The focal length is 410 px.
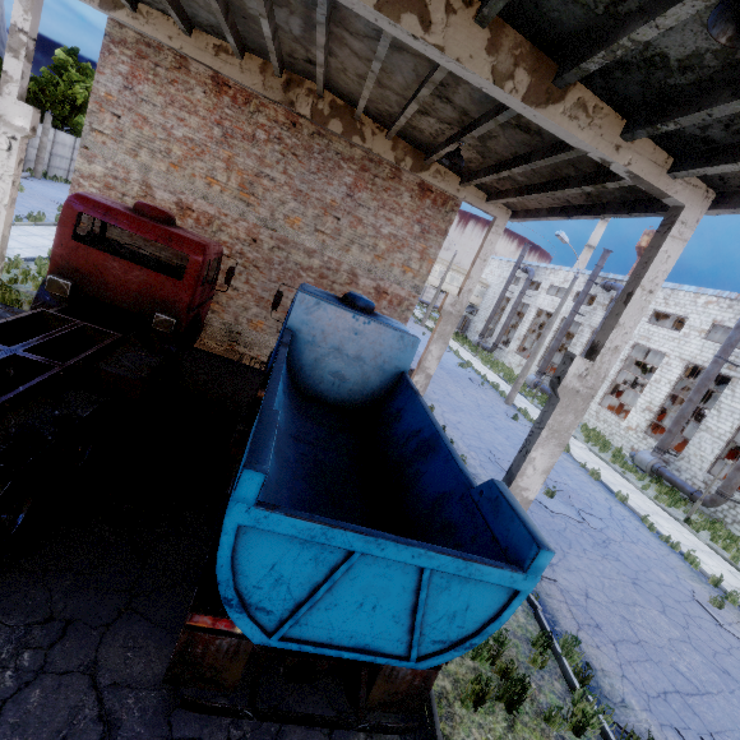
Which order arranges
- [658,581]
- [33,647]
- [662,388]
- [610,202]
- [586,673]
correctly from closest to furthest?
[33,647]
[586,673]
[610,202]
[658,581]
[662,388]

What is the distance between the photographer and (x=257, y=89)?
35.6 feet

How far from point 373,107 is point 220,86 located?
14.3 feet

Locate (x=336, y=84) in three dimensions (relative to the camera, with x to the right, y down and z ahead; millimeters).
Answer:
(-848, -7333, 10497)

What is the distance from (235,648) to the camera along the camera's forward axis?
4050 mm

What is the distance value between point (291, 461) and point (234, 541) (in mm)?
2888

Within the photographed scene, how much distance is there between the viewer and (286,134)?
1193 centimetres

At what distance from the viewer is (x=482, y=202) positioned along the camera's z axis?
12.5 metres

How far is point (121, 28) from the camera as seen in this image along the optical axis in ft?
35.2

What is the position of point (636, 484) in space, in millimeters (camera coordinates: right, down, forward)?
(13145, 5632, 19656)

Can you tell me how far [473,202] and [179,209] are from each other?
8.83m

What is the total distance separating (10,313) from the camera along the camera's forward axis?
759cm

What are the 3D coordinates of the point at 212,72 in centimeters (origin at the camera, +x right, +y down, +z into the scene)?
(-427, -811, 1124)

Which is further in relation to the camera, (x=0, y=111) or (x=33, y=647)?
(x=0, y=111)

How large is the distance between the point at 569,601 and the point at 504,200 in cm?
1013

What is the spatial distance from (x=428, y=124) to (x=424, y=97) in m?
2.14

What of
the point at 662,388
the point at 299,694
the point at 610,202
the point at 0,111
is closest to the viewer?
the point at 299,694

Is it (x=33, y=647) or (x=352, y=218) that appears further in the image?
(x=352, y=218)

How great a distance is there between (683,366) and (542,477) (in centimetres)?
2343

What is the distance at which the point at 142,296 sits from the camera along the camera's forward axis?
925cm

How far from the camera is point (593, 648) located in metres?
7.69

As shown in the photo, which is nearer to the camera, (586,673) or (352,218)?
(586,673)

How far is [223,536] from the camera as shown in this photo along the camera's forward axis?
313 cm
